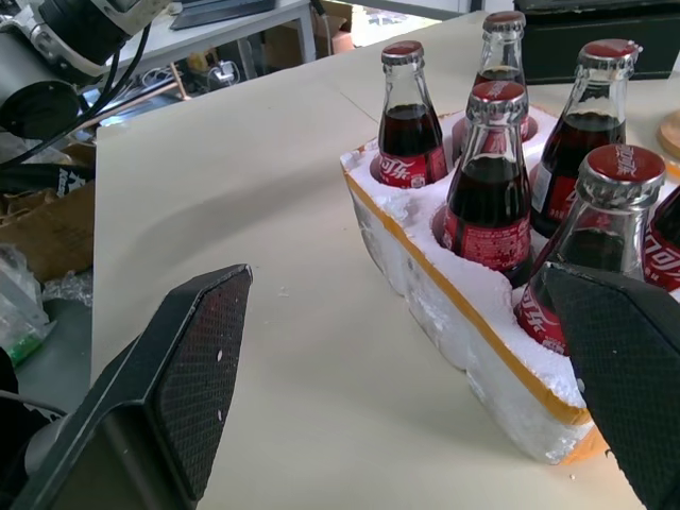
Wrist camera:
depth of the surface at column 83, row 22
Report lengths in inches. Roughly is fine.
12 in
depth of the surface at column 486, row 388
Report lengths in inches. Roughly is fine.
10 in
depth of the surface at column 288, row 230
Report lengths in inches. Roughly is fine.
17 in
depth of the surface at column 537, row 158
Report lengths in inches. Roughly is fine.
12 in
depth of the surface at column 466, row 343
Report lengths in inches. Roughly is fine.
10 in
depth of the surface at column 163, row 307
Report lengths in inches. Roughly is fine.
3 in
